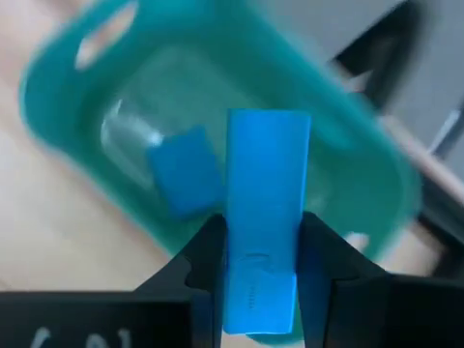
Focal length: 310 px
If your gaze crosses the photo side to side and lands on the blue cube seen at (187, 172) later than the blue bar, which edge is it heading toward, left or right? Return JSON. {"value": "left"}
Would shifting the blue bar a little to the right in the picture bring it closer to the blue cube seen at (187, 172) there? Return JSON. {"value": "no"}
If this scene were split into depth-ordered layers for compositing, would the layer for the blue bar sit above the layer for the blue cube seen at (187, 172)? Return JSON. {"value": "yes"}
